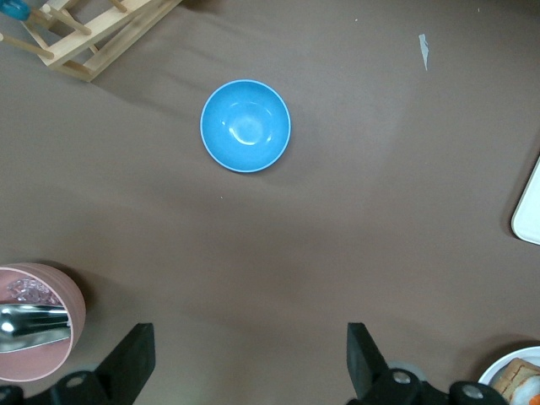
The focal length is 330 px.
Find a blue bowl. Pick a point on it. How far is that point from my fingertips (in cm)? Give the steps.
Where the fingertips would meet: pixel (252, 329), depth ≈ 16.4 cm
Blue bowl: pixel (246, 126), depth ≈ 51.9 cm
Forward = object depth - fingertip depth = 51.9 - 16.4 = 35.5 cm
Right of the fingertips ≈ -3.1 cm
Down from the fingertips ≈ -19.0 cm
Total distance = sqrt(forward^2 + right^2 + down^2) = sqrt(35.5^2 + (-3.1)^2 + (-19.0)^2) = 40.4 cm
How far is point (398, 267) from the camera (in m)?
0.570
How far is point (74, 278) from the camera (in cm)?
59.1
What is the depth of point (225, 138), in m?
0.516
